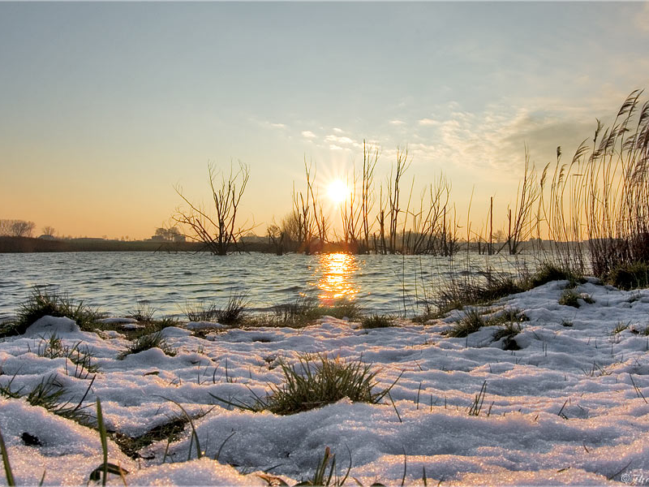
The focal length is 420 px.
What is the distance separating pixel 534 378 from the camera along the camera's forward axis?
103 inches

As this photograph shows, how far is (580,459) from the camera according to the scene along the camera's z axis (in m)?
1.37

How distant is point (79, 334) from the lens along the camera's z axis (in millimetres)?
4062

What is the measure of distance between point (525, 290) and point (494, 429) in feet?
16.9

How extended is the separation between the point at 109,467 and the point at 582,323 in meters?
4.55

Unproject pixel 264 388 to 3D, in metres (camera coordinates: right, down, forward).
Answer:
(-0.32, 0.77, 2.21)

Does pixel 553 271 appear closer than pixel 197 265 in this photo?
Yes

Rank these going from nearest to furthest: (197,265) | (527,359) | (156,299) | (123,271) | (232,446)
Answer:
(232,446), (527,359), (156,299), (123,271), (197,265)

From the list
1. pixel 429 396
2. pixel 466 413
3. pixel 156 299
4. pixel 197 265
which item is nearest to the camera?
pixel 466 413

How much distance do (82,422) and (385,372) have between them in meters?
1.84

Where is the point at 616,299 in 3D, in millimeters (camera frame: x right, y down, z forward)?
(3530, 674, 5003)

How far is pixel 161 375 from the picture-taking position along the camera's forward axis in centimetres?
266

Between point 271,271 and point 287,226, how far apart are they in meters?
19.6

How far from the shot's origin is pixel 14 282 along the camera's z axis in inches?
420

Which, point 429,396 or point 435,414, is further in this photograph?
point 429,396

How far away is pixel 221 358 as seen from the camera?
3.33 metres

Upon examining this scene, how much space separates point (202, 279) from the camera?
11542 mm

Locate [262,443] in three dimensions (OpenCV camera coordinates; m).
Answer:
(-0.22, 0.72, 1.50)

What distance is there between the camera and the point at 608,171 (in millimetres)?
7659

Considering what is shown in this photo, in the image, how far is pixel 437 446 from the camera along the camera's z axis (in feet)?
4.81

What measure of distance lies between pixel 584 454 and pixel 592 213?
295 inches

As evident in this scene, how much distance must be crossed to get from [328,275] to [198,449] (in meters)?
11.6

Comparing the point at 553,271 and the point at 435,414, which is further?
the point at 553,271
